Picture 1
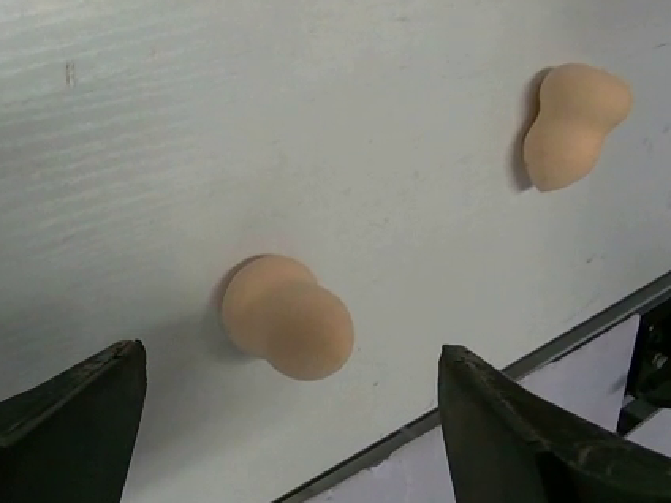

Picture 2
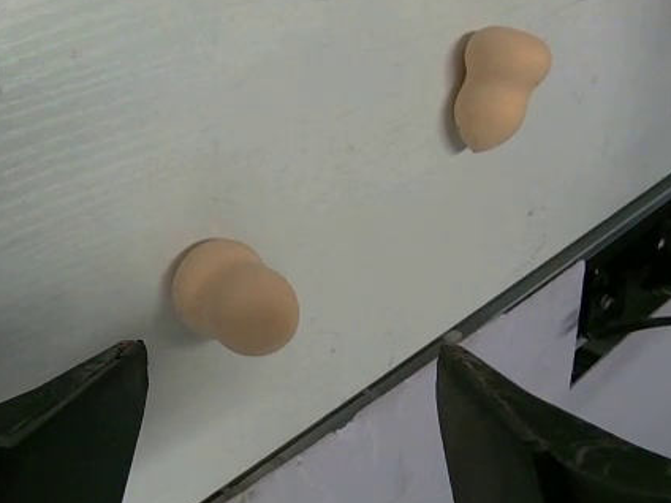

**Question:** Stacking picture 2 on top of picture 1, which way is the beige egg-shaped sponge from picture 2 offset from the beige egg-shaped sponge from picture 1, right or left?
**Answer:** left

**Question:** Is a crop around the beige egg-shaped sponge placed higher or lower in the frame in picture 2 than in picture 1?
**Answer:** lower

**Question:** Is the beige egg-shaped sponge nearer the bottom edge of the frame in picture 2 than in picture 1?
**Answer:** yes

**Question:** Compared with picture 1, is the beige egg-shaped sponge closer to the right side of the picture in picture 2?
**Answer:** no

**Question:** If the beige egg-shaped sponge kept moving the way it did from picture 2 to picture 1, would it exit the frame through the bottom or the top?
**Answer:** the top

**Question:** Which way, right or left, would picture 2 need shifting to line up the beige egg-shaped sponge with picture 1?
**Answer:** right

